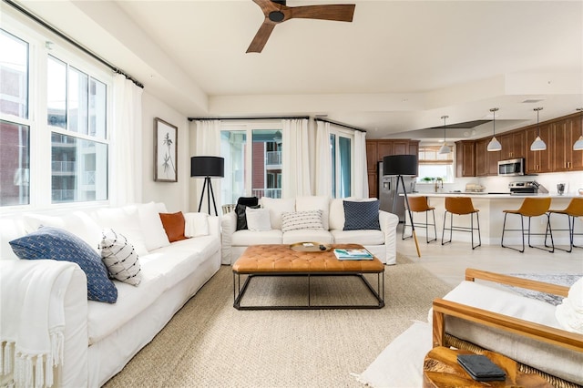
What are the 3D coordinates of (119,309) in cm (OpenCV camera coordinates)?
(-93, 62, 148)

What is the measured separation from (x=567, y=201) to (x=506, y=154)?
222 cm

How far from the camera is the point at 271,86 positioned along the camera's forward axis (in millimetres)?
4602

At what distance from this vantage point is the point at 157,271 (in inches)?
77.7

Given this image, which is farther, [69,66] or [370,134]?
[370,134]

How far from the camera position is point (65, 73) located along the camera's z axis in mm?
2650

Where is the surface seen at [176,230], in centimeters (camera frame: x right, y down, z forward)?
(-133, 43, 315)

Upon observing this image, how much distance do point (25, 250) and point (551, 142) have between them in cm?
800

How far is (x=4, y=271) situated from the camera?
1.21 metres

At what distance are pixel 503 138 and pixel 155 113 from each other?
786 centimetres

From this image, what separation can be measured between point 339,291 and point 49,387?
7.02 ft

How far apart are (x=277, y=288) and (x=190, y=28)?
114 inches

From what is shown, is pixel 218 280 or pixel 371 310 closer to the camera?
pixel 371 310

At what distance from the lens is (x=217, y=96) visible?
5.00m

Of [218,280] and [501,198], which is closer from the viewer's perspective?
[218,280]

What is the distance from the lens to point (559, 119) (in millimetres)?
5418

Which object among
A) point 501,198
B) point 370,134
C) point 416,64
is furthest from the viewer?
point 370,134

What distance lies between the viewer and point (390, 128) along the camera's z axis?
6.34m

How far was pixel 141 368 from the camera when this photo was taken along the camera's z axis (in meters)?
1.55

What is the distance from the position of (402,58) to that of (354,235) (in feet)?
7.94

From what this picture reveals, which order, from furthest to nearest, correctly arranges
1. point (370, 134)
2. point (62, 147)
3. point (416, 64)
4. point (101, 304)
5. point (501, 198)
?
point (370, 134)
point (501, 198)
point (416, 64)
point (62, 147)
point (101, 304)

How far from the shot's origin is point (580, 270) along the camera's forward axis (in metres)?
3.46

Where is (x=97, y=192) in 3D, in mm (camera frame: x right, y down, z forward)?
(-2211, -16, 3123)
